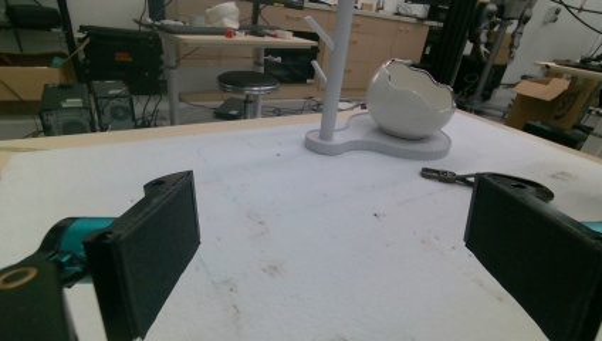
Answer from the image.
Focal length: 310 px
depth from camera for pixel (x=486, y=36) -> The depth is 2.97 m.
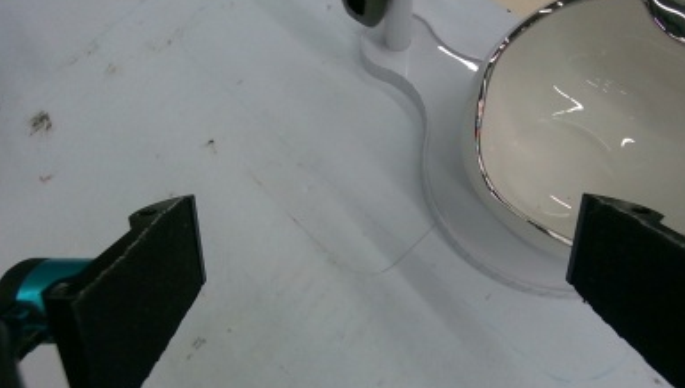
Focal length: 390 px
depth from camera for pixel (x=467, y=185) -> The depth is 0.25 m.
